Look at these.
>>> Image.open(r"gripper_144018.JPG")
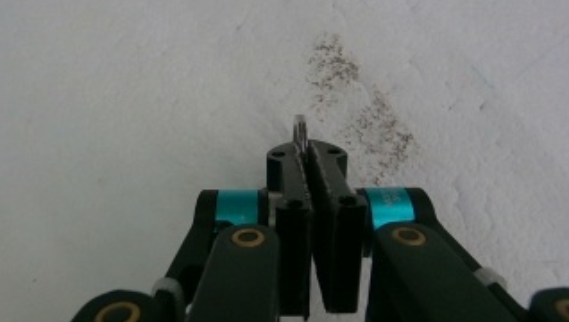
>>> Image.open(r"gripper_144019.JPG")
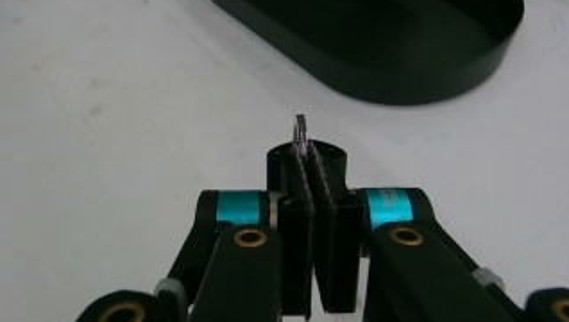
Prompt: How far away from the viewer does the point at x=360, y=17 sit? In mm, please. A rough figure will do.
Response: 318 mm.

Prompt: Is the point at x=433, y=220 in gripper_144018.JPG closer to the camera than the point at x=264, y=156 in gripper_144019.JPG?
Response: Yes.

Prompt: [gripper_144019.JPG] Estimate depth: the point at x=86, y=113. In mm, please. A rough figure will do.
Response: 288 mm.

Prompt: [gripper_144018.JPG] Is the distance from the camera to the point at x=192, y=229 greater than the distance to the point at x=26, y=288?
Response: No.

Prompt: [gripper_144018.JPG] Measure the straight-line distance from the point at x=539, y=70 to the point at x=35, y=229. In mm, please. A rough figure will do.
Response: 177 mm.

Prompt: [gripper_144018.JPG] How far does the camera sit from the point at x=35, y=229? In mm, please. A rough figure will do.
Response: 122 mm.

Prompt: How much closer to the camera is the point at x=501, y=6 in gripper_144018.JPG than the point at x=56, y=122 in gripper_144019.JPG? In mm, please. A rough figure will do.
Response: 144 mm.

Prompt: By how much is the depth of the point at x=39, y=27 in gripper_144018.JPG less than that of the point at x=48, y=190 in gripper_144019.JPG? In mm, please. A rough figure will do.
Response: 111 mm.

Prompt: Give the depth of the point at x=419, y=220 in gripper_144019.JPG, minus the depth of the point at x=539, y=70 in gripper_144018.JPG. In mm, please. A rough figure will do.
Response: -53 mm.

